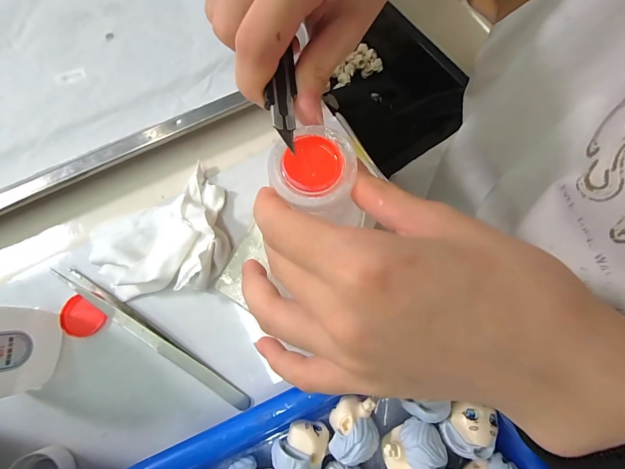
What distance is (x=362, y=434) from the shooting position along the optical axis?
0.465ft

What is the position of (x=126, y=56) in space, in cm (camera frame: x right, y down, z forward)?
(-14.1, -13.5, 23.8)

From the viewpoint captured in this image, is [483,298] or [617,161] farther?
[617,161]

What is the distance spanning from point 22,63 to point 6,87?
2.2cm

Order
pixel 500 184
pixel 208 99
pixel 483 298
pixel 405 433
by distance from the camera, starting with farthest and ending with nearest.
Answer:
pixel 500 184
pixel 208 99
pixel 405 433
pixel 483 298

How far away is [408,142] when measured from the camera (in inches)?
16.34

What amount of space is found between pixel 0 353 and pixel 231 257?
117mm

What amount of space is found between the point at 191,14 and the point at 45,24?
0.115 meters

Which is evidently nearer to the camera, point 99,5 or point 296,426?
point 296,426

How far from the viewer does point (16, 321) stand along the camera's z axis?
166mm

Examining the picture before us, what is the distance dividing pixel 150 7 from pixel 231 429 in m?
0.310

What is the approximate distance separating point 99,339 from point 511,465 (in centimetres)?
22.2

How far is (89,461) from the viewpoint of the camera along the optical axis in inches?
6.51

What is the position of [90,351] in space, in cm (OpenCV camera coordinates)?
(-12.9, 6.8, 18.2)

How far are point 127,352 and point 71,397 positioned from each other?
0.118ft

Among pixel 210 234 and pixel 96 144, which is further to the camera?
pixel 96 144

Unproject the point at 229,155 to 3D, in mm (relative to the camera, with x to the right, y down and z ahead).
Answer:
(-58, -56, 219)

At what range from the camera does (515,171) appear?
26.0cm

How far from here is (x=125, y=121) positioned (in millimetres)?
226

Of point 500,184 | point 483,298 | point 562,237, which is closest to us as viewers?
point 483,298

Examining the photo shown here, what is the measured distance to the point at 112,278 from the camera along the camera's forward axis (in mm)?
182

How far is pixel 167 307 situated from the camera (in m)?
0.189

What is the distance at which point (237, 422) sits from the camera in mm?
146
